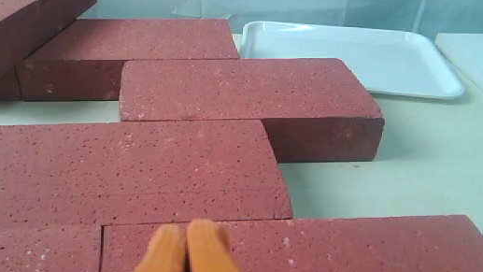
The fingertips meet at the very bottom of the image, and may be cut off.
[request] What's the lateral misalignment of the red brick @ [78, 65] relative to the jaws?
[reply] left 113 mm
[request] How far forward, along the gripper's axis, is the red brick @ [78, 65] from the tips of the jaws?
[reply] about 379 mm
